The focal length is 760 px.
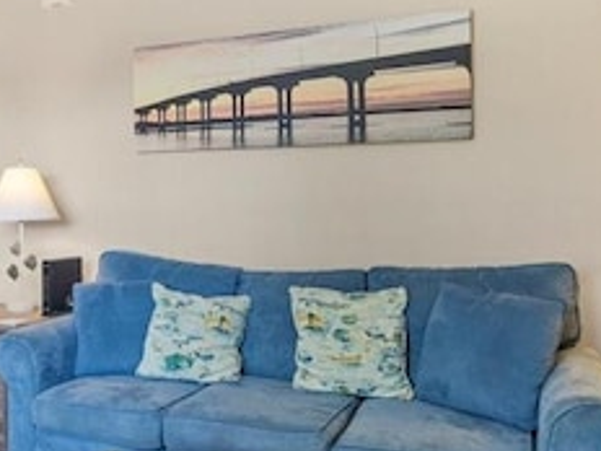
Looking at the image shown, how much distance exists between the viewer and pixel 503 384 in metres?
2.68

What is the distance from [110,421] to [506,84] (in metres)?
2.01

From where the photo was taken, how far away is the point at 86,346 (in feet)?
9.95

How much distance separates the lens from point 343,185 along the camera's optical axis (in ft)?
11.3

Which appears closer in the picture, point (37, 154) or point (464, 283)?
point (464, 283)

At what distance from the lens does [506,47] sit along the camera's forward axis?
3274mm

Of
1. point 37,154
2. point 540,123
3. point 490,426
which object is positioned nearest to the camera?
point 490,426

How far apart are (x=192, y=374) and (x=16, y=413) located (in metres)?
0.70

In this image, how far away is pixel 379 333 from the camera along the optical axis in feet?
9.66

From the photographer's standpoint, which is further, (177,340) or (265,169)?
(265,169)

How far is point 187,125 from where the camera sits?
3614mm

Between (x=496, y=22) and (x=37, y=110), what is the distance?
223cm

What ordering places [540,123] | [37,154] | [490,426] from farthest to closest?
[37,154], [540,123], [490,426]

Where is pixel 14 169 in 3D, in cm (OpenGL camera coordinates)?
(-142, 28, -359)

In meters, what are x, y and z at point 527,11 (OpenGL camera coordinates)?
(0.83, 0.83, -3.25)

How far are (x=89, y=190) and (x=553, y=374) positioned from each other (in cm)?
224

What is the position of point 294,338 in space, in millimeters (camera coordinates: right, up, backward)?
(-50, -434, -3060)

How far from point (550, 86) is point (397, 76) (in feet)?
1.82

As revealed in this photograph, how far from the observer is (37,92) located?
3889 mm

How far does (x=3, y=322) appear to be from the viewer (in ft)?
10.5

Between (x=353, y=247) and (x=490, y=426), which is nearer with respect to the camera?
(x=490, y=426)

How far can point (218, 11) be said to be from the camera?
11.8ft

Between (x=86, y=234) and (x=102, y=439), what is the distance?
4.71ft
